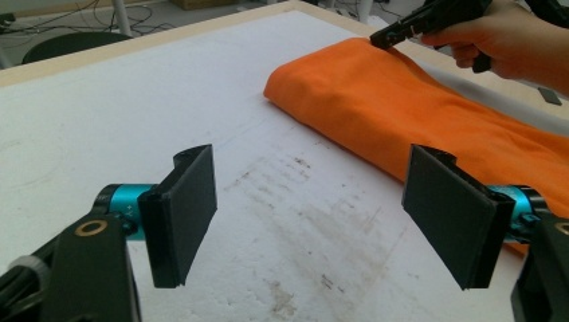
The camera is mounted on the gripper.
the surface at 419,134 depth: 23.4 cm
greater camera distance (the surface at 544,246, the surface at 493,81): the surface at 493,81
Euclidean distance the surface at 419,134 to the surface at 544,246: 18.3 cm
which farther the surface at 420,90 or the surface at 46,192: the surface at 420,90
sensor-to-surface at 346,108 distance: 26.1 cm
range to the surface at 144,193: 7.7 cm
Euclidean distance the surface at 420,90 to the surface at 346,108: 12.7 cm
